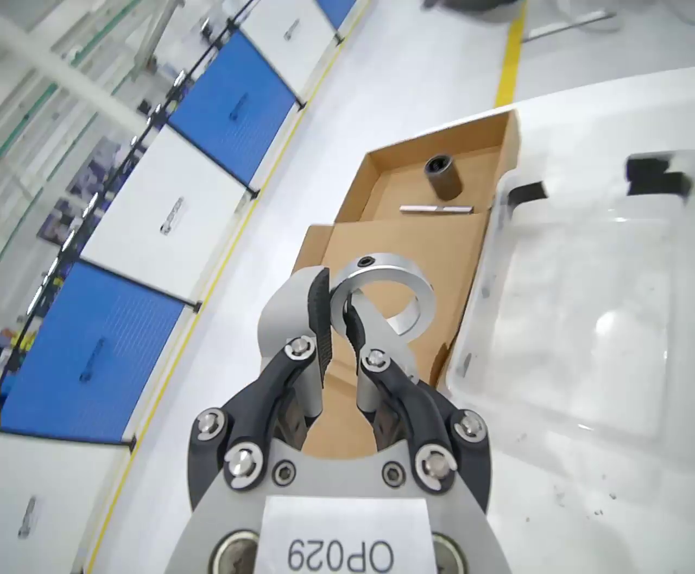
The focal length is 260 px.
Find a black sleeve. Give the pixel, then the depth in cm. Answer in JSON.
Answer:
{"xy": [442, 176], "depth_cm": 45.1}

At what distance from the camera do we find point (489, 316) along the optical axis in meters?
0.32

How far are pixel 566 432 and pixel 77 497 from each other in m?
3.58

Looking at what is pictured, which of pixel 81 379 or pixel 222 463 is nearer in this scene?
pixel 222 463

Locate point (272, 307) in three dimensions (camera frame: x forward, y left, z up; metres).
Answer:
(0.109, 0.027, -0.006)

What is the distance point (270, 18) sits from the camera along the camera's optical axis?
2747mm

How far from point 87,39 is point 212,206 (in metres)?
3.20

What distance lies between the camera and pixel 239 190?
291.8 centimetres

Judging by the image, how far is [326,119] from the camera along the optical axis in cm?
272.6

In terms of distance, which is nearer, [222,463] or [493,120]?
[222,463]

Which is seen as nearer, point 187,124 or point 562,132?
point 562,132

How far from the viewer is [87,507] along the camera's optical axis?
2.13 m

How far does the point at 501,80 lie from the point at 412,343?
1.99m

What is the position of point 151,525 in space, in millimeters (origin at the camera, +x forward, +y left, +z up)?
(1670, 1306, -1621)

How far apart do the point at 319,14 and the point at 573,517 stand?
4854 mm

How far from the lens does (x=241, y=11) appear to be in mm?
2594

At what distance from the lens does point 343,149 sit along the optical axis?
2233 mm

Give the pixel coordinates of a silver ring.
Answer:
[391, 269]

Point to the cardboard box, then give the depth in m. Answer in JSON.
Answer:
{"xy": [374, 181], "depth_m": 0.650}

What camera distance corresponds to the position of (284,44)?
2936mm
